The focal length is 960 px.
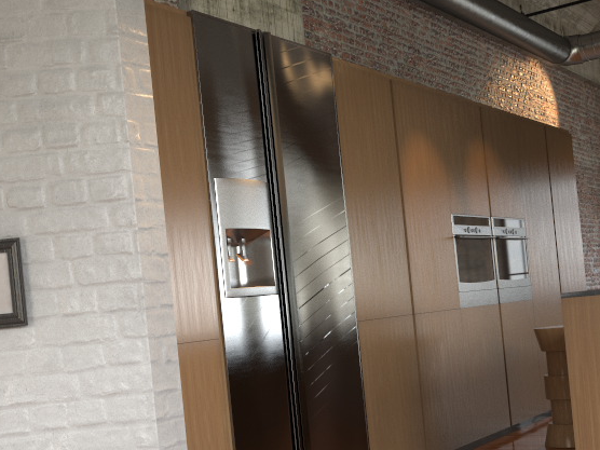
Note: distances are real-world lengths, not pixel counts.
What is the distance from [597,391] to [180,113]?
2.64 m

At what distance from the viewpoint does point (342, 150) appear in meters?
6.72

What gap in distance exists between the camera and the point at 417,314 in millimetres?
7379

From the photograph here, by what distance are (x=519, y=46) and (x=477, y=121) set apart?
3.49 meters

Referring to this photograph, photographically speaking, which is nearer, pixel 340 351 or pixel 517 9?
pixel 340 351

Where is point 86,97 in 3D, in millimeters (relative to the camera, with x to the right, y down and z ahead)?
(-838, -499, 3769)

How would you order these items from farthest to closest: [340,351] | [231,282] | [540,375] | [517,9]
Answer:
1. [517,9]
2. [540,375]
3. [340,351]
4. [231,282]

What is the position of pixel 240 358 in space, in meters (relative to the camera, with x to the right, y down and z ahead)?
(-0.34, 0.76, 5.38)

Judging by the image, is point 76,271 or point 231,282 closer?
point 76,271

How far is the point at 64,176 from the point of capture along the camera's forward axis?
372cm

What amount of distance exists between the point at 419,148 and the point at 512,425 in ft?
9.42

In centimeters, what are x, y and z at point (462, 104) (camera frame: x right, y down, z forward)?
(141, -104, 863)

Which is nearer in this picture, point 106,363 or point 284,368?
point 106,363

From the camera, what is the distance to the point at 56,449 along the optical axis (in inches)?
142

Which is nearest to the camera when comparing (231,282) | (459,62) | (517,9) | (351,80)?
(231,282)

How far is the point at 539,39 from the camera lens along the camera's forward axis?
12.0 metres

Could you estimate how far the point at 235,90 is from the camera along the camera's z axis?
5.70 m

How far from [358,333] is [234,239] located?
1.38m

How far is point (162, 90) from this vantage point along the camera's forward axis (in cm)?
515

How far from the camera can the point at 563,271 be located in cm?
1047

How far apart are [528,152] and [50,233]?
23.2 ft

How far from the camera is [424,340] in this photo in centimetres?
744

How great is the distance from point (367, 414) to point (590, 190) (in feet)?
30.8
